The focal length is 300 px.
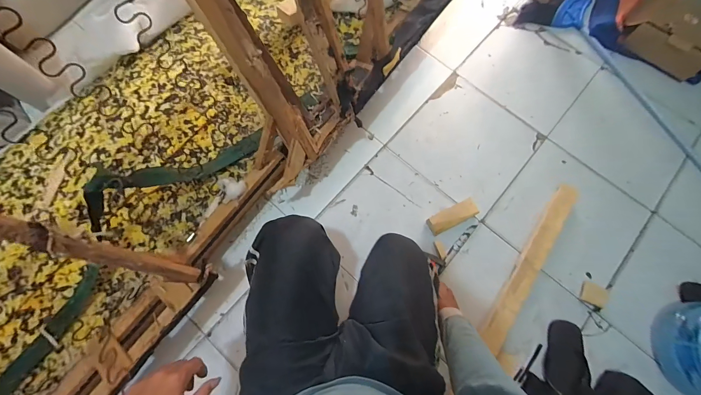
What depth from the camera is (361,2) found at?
85.6cm

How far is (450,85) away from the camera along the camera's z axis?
3.539 ft

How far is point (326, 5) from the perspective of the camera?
1.965ft

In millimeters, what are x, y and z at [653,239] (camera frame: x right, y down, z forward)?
(935, 129, 935)

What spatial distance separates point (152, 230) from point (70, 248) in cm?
31.7

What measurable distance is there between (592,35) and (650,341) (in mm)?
1002

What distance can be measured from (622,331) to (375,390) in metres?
0.817

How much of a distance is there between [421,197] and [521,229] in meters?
0.320

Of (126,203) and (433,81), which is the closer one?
(126,203)

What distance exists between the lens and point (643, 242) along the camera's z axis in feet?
3.064

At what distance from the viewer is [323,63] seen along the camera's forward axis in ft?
2.190

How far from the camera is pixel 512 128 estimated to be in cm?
101.6

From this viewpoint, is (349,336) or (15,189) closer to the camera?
(349,336)

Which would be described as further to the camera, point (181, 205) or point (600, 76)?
point (600, 76)

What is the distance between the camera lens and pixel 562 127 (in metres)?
1.139

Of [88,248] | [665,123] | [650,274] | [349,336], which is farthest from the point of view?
[665,123]

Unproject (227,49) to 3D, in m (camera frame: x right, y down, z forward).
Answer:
(-0.212, -0.254, 0.521)

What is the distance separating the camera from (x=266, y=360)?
19.70 inches

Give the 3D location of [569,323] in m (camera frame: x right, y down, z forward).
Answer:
(0.593, 0.342, 0.819)

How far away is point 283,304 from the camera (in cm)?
52.7

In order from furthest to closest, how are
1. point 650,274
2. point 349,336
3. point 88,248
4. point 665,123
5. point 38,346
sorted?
1. point 665,123
2. point 650,274
3. point 38,346
4. point 349,336
5. point 88,248

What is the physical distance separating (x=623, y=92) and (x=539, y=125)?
0.311 meters

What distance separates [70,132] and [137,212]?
0.980 ft
